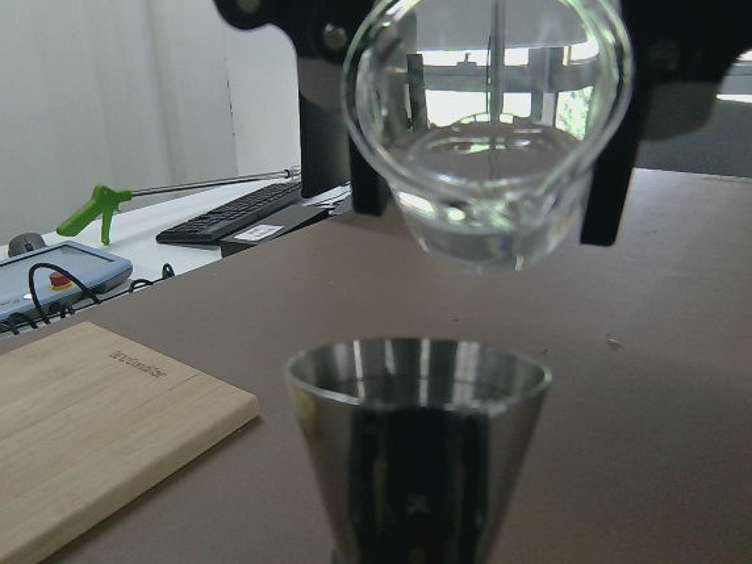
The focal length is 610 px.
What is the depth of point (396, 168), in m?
0.191
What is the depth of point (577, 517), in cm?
35.3
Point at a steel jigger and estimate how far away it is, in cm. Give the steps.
Location: (417, 446)
Endpoints: (308, 450), (527, 450)
Apparent span = 527 - 308 = 219 px
True span: about 3.6 cm
Distance from the camera = focal length * true span / apparent span = 610 * 3.6 / 219 = 10.0 cm
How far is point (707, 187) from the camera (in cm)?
104.0
